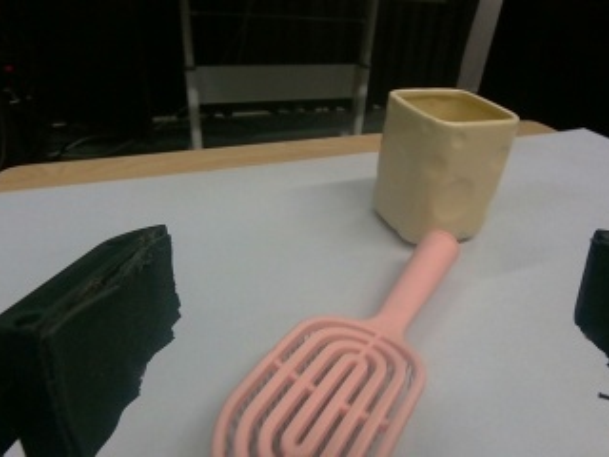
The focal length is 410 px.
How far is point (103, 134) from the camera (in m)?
1.806
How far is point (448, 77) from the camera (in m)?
2.290
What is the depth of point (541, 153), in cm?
56.0
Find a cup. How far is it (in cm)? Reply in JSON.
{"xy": [444, 162], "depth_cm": 29.9}
